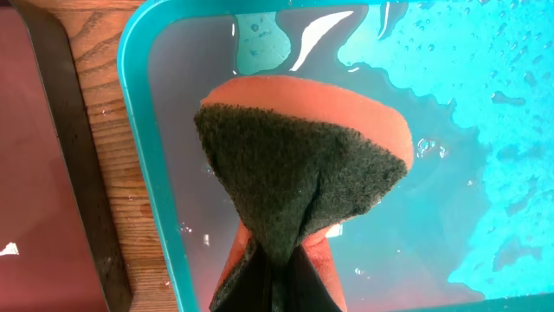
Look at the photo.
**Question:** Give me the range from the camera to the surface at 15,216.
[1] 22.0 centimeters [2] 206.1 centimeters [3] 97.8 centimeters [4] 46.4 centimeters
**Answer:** 1

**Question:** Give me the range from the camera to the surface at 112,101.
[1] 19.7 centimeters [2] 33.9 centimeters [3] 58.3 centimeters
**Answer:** 1

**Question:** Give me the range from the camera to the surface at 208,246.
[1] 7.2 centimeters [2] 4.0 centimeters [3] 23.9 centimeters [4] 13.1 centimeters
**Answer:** 3

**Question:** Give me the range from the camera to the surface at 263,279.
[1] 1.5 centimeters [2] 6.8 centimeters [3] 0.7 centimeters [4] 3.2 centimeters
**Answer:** 2

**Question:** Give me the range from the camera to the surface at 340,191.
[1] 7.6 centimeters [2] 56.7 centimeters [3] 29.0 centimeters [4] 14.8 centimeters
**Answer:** 1

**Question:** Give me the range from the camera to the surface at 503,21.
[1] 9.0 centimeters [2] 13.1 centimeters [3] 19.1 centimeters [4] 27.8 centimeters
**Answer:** 3

